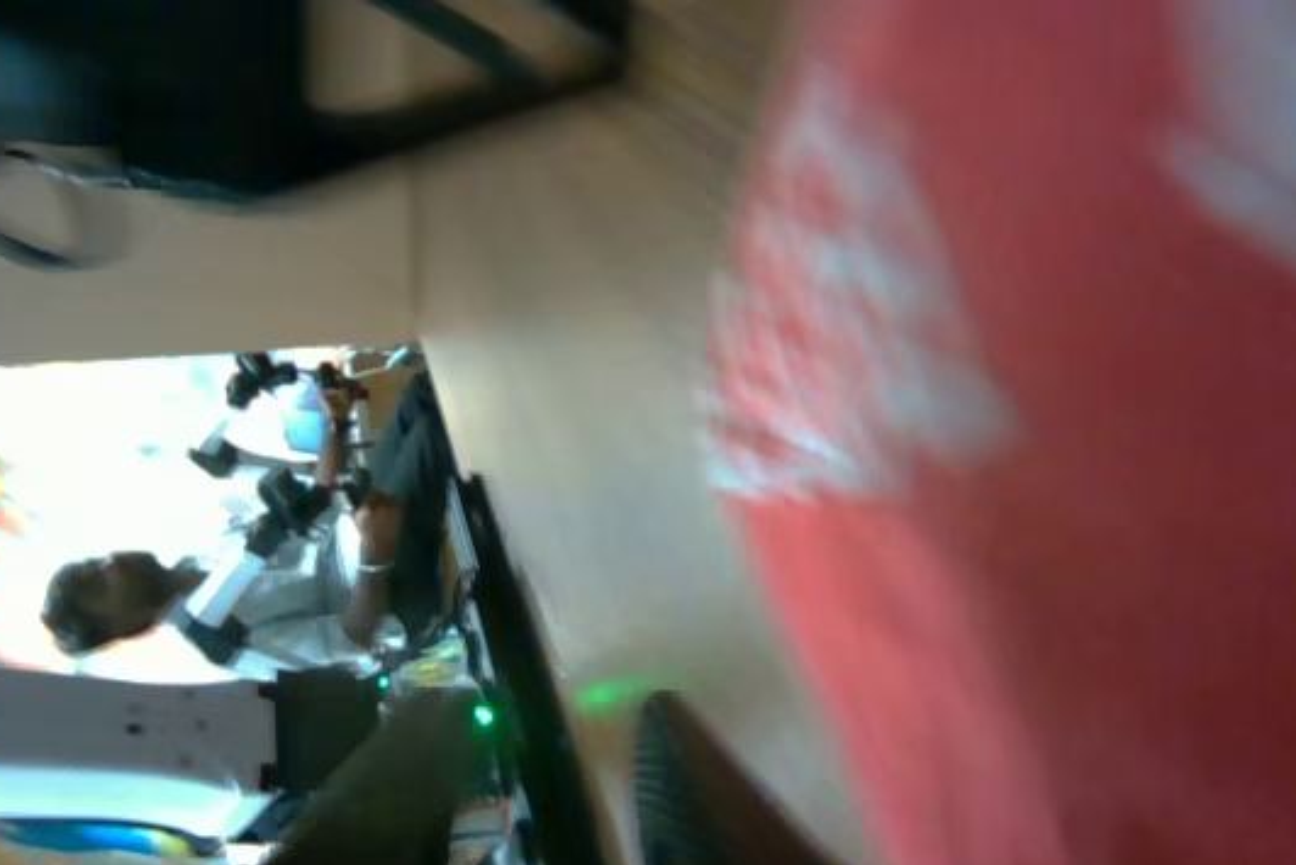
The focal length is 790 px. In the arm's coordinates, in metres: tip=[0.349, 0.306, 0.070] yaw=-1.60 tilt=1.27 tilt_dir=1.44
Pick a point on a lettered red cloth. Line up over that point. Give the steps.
Lettered red cloth: pixel (1019, 400)
Spot straight below the gripper: (1076, 619)
Error right in the image ≈ -0.017 m
Error up in the image ≈ 0.030 m
Image right, in the arm's axes = (cos(yaw), sin(yaw)) = (cos(-1.60), sin(-1.60)) = (-0.029, -1.000)
Image up, in the arm's axes = (-sin(yaw), cos(yaw)) = (1.000, -0.029)
Move = error right · image right + error up · image up = -0.017 · (-0.029, -1.000) + 0.030 · (1.000, -0.029) = (0.030, 0.016) m
Goal = tip + move = (0.349, 0.306) + (0.030, 0.016) = (0.379, 0.322) m
Length of the move = √(0.030² + 0.016²) = 0.034 m
Lined up to begin with (within 0.02 m)? 0.034 ≥ 0.02, so no
